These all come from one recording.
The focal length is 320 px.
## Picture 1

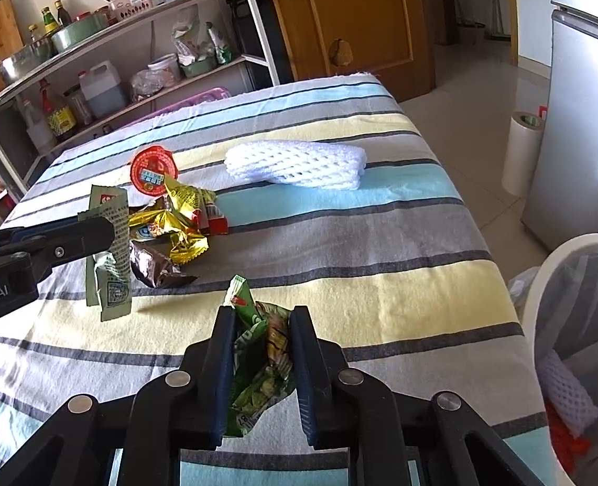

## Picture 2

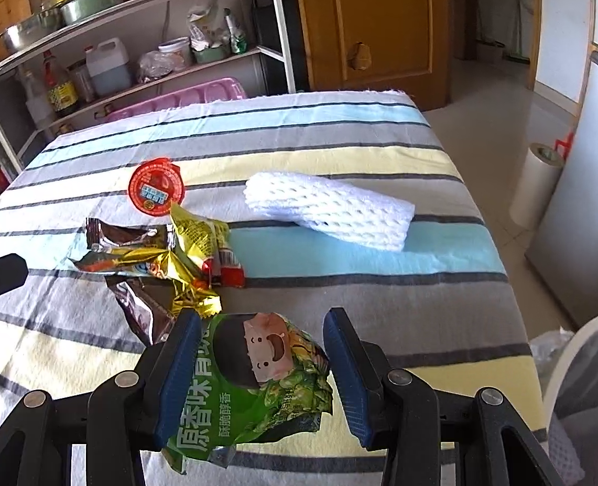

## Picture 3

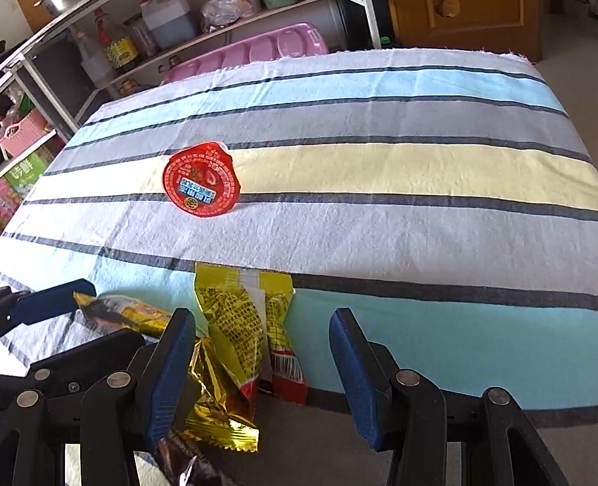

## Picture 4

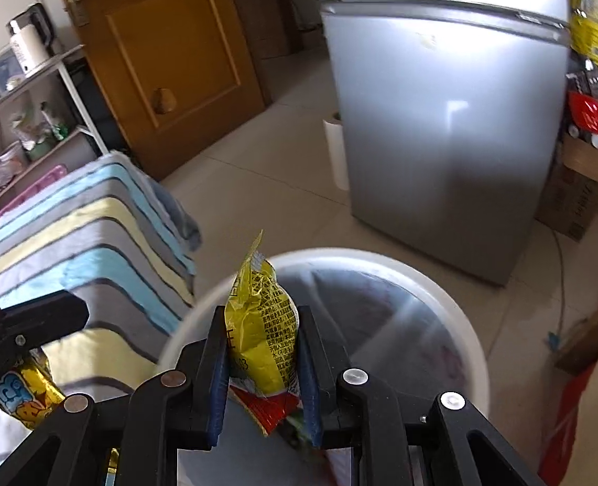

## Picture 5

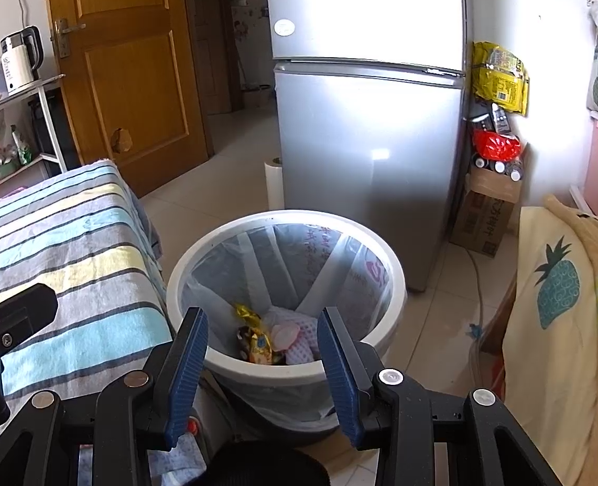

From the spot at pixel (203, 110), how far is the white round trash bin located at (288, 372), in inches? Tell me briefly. Straight line: 70.6 inches.
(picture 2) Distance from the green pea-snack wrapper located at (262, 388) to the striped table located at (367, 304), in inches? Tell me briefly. roughly 3.6 inches
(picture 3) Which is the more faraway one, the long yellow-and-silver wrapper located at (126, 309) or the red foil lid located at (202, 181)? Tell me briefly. The red foil lid.
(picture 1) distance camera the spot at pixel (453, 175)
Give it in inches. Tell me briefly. About 39.5 inches.
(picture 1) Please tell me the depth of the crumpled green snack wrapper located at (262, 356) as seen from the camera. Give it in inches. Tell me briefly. Estimated at 4.2 inches.
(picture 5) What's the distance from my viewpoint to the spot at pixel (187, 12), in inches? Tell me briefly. 52.5 inches.
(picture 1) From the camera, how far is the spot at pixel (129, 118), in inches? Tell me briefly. Roughly 44.1 inches.
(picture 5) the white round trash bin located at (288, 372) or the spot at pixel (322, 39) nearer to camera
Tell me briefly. Closer: the white round trash bin located at (288, 372)
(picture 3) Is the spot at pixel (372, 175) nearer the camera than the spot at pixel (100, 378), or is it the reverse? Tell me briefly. That would be the spot at pixel (100, 378).
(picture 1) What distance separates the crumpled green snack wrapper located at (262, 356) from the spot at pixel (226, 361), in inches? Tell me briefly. roughly 0.9 inches
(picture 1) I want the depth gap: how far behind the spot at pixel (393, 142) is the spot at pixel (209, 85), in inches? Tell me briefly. About 36.9 inches further away.
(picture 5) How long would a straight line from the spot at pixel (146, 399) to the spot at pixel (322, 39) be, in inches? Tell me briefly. About 30.3 inches apart.
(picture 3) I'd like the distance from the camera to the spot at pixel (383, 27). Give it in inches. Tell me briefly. The spot at pixel (383, 27) sits about 35.6 inches away.
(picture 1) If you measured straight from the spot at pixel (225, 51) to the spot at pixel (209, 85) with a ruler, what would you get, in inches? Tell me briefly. Roughly 6.4 inches in a straight line.
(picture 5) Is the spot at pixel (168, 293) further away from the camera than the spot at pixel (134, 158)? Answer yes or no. no
